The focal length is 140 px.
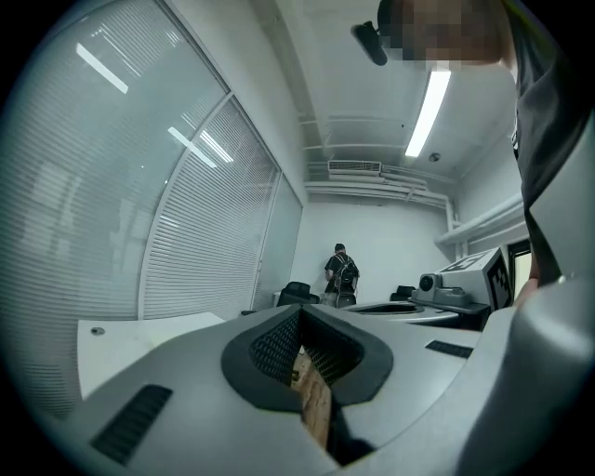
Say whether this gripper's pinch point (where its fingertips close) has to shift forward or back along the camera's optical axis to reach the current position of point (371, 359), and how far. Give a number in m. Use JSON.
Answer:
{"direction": "back", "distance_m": 0.060}

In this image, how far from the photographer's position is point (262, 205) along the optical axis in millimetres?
1445

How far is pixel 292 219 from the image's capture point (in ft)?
7.330

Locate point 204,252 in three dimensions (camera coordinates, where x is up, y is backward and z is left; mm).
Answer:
(-109, -843, 639)

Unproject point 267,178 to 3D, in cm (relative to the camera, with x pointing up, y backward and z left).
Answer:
(63.0, -145.2, 34.1)

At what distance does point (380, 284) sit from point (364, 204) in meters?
1.506

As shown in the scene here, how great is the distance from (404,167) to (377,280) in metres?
2.035

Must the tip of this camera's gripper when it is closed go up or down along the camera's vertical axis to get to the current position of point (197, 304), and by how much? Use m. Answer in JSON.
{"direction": "down", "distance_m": 0.418}

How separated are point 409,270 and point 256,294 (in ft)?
8.226

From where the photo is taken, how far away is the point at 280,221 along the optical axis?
72.82 inches

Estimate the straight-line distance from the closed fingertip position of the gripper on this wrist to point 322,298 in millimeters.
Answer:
1972

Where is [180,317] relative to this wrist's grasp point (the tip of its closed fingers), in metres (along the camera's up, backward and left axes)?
(-0.425, -0.502, 0.700)

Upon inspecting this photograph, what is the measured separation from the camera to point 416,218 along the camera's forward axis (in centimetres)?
225.5

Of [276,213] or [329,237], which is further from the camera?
[329,237]

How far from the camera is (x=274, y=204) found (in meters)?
1.657

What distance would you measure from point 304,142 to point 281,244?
1.905 metres

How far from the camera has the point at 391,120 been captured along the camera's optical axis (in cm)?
144.1

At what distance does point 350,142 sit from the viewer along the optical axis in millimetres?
2105

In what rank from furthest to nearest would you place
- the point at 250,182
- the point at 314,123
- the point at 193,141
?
1. the point at 314,123
2. the point at 250,182
3. the point at 193,141

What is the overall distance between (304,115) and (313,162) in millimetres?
877

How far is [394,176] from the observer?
1993 millimetres

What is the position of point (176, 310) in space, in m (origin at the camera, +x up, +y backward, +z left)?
(-0.458, -0.635, 0.748)

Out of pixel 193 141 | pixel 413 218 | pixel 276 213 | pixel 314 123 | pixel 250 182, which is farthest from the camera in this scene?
pixel 413 218

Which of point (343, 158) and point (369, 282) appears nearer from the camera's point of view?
point (369, 282)

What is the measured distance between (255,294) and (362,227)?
2.098 m

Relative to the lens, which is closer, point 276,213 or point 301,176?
point 276,213

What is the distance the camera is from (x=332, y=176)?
2.303 m
